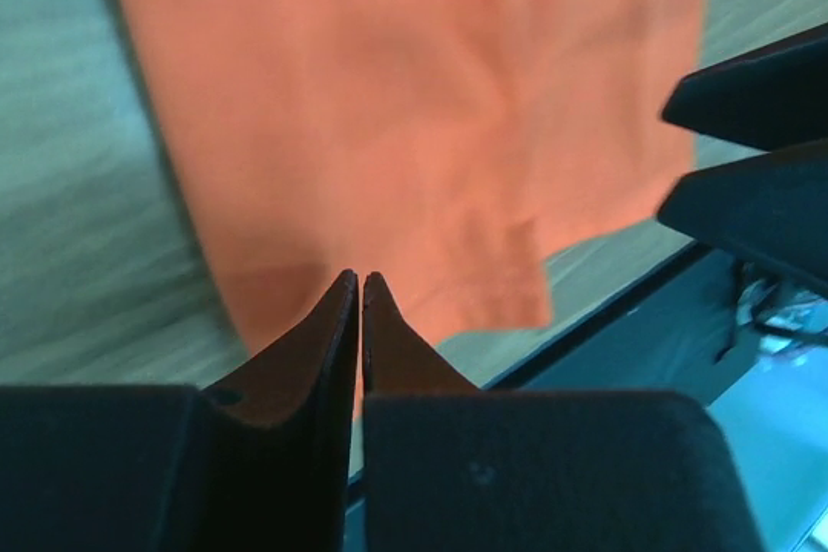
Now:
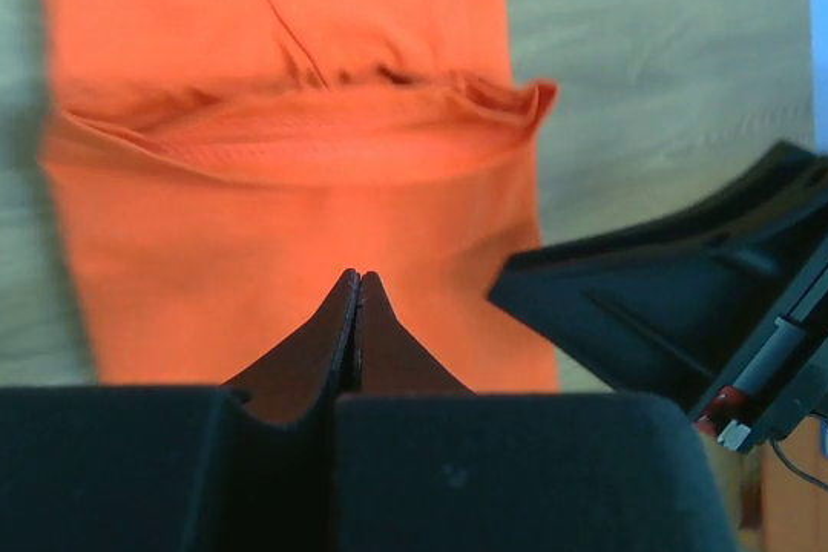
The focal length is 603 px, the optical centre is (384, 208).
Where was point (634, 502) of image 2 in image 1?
on the gripper
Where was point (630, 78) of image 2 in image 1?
out of view
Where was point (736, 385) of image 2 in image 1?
moved
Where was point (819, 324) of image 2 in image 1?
out of view
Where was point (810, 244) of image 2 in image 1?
out of view
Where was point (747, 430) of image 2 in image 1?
moved
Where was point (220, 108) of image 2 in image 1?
moved
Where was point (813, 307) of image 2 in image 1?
out of view
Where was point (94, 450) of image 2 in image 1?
on the gripper
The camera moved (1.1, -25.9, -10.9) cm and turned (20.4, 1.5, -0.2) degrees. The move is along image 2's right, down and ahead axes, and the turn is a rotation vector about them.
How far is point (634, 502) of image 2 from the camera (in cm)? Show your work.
In image 1: it moves with the camera, so can't triangulate
Estimated depth ≈ 2.9 cm
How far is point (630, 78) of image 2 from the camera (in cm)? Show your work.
In image 1: out of view, so can't triangulate
Estimated depth ≈ 39.0 cm
